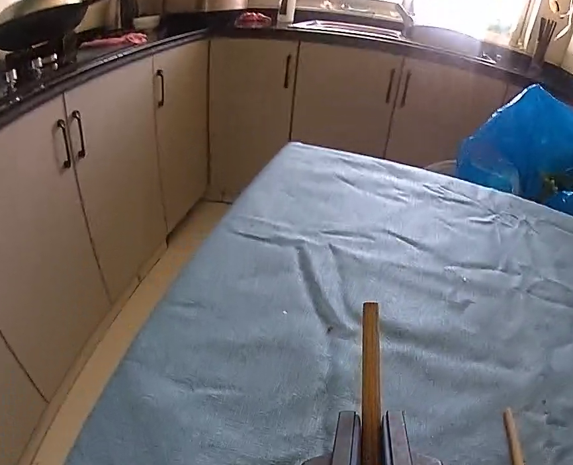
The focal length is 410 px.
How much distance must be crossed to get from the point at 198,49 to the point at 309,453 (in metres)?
1.472

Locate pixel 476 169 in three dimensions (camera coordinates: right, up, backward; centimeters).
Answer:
(33.3, 12.7, -67.5)

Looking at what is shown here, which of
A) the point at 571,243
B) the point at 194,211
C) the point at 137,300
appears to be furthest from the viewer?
the point at 194,211

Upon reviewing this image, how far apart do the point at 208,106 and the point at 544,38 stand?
1.465 metres

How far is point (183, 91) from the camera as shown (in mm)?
1390

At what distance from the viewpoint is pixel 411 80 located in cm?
131.8

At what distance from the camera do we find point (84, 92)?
2.974ft

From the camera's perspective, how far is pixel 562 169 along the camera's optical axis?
2.319 ft

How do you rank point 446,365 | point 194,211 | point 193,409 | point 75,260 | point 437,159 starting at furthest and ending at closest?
1. point 194,211
2. point 437,159
3. point 75,260
4. point 446,365
5. point 193,409

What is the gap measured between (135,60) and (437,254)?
1062mm

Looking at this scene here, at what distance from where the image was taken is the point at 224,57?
1467mm

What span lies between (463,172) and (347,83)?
2.801ft

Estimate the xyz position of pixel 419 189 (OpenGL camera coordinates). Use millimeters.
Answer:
(164, 58, -491)

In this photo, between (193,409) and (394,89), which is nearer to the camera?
(193,409)

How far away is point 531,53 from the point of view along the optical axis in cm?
149.4

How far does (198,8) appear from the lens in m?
1.336

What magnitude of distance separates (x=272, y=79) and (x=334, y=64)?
0.238m

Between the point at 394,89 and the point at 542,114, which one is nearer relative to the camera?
the point at 542,114

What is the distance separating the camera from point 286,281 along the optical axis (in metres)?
0.337

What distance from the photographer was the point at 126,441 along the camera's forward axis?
0.211m

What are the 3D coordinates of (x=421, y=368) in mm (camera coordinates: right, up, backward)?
(95, -95, -265)

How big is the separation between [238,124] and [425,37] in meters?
0.796

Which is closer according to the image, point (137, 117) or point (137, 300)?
point (137, 117)
